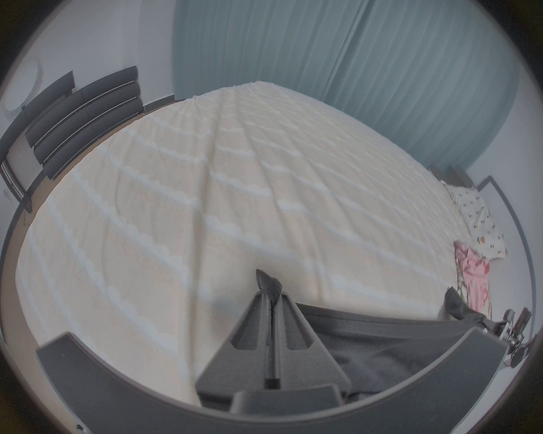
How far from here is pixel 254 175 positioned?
237 mm

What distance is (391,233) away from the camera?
0.813ft

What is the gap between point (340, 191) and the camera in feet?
0.89

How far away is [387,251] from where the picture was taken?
22.1 centimetres

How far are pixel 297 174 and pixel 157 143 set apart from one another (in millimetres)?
295

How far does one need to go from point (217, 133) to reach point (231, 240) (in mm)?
256

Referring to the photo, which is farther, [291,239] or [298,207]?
[298,207]

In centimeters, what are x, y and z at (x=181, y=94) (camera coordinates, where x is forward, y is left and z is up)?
(129.7, 108.7, 150.3)

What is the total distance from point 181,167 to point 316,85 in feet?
4.23

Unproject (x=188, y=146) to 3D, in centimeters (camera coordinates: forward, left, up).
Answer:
(25.2, 16.2, 14.1)

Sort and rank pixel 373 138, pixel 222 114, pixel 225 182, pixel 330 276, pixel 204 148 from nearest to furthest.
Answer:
pixel 330 276, pixel 225 182, pixel 204 148, pixel 222 114, pixel 373 138

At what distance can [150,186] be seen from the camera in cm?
18.8

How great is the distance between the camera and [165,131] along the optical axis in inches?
10.38

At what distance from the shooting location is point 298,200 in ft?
0.74

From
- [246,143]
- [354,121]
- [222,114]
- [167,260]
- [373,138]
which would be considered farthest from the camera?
[354,121]

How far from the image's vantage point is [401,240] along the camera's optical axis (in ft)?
0.81

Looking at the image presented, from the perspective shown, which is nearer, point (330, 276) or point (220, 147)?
point (330, 276)

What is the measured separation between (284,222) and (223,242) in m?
0.08

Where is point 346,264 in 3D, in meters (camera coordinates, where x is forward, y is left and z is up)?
(0.189, -0.108, -0.067)

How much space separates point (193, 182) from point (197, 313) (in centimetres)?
17.6

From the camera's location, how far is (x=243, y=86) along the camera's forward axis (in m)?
0.59

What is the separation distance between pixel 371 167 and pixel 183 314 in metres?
0.54

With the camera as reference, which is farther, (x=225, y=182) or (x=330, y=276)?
(x=225, y=182)
